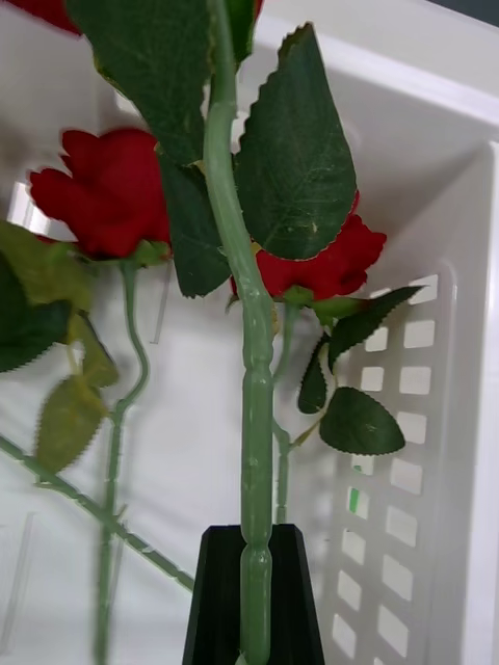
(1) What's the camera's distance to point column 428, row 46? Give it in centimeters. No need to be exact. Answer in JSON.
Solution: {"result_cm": 33}
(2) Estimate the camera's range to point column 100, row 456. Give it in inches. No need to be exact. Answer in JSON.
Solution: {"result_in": 9}
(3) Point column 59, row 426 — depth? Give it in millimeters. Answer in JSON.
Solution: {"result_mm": 222}
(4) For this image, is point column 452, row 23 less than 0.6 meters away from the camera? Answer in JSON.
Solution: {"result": true}
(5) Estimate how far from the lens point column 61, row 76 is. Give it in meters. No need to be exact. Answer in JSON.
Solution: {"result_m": 0.19}
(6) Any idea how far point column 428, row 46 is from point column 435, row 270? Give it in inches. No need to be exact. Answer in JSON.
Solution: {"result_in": 9}
